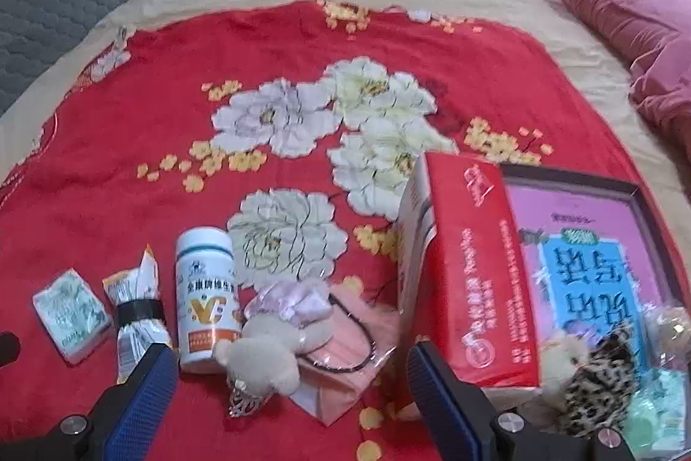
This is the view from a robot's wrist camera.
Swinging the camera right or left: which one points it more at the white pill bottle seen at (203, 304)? left
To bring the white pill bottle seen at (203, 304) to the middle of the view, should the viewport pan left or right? left
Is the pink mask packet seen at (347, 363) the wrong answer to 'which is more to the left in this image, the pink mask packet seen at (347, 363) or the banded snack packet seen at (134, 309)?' yes
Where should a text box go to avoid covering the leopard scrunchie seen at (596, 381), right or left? left
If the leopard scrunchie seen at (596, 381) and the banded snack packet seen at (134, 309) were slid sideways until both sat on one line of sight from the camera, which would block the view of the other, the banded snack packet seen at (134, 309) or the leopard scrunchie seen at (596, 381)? the leopard scrunchie
